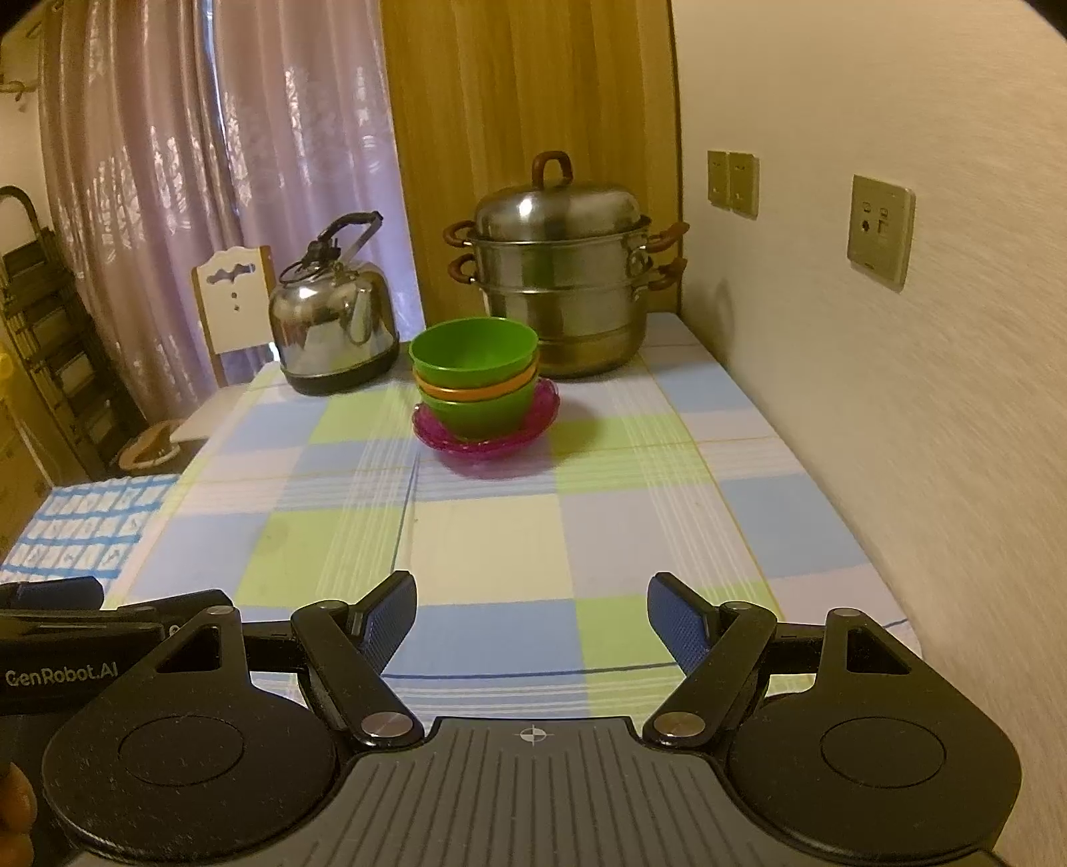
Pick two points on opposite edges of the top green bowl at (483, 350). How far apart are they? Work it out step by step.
Physical size ≈ 14.8 cm
Edge pixels: (412, 360), (537, 345)
Apparent size = √((537 − 412)² + (360 − 345)²) = 126 px
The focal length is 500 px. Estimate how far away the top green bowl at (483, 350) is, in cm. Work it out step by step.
Distance = focal length × physical size / apparent size = 500 × 14.8 / 126 = 58.7 cm
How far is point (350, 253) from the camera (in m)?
0.731
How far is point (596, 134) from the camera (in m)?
0.760
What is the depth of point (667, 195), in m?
0.835
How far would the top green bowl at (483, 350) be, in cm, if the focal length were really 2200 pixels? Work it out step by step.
Distance = focal length × physical size / apparent size = 2200 × 14.8 / 126 = 258.4 cm
